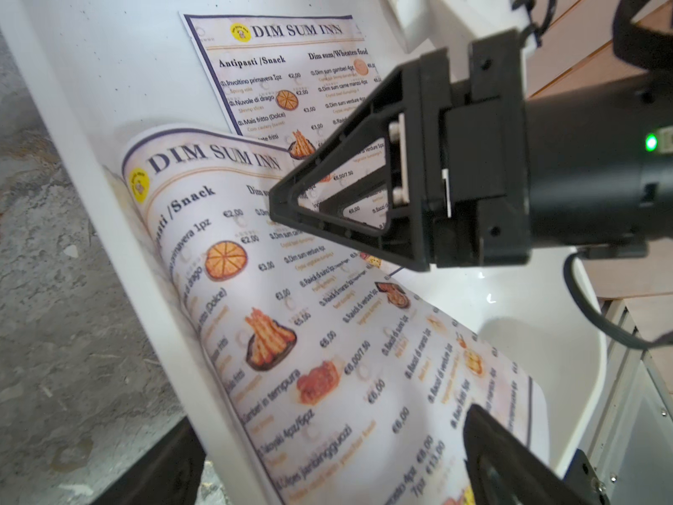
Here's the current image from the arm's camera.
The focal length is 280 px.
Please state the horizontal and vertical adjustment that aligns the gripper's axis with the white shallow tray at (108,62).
left by 12.1 centimetres, up by 10.7 centimetres

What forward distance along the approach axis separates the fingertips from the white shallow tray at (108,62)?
11.7 centimetres

